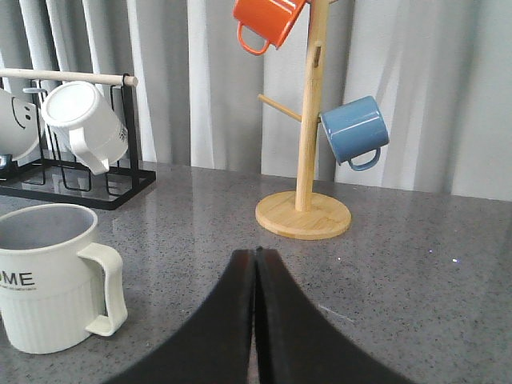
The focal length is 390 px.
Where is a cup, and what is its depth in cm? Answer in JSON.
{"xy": [50, 276], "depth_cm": 29.3}
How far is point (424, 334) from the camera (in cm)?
35.1
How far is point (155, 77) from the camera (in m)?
0.711
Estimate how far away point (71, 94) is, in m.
0.511
